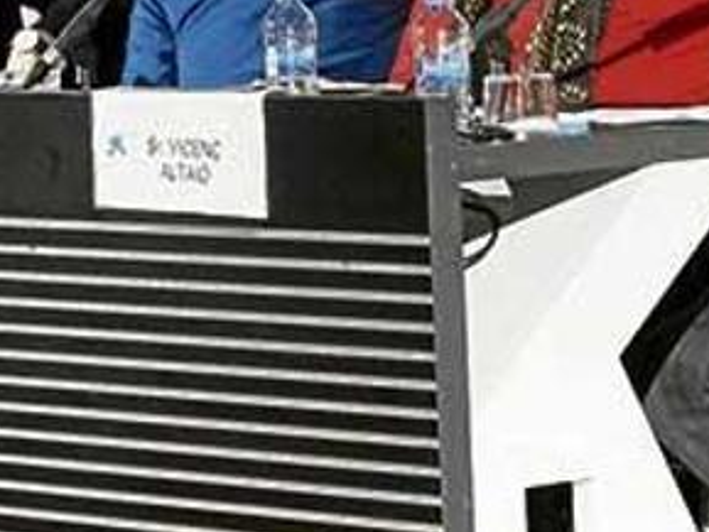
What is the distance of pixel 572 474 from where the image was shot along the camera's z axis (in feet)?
13.3

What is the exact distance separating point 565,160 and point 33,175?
2.31 ft

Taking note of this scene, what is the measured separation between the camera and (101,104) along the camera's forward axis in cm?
422

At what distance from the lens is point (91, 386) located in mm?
4273

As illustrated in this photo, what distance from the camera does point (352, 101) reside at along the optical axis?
3.93m

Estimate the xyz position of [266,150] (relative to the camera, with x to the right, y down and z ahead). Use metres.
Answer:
(-0.09, -0.12, 4.02)

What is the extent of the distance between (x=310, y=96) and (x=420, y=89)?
0.63 feet

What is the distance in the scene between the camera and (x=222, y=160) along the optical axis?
4.08 metres

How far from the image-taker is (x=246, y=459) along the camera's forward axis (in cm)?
409

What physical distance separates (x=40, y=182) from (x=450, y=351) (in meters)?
0.65

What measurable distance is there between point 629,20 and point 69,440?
1088mm

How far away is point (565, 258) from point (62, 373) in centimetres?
59

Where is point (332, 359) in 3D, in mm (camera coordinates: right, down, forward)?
(-23, 95, 3983)

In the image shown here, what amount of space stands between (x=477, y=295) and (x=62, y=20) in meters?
1.77

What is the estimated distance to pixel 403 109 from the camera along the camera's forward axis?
3.89 meters

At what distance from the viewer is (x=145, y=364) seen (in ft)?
13.8

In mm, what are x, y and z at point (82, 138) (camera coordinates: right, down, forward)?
(-299, -140, 4260)

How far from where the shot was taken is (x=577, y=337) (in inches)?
161
